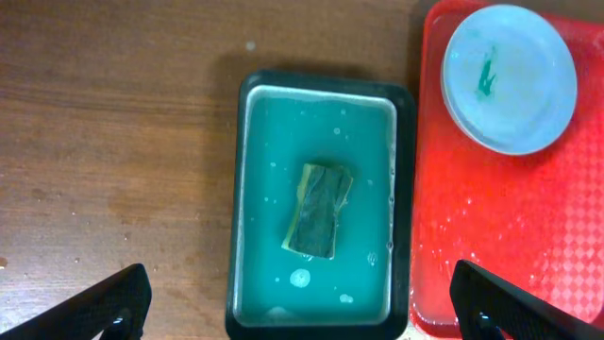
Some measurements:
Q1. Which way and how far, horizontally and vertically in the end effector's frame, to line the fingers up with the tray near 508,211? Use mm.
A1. 259mm to the right; 143mm down.

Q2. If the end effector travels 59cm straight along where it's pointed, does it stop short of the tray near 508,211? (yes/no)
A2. No.

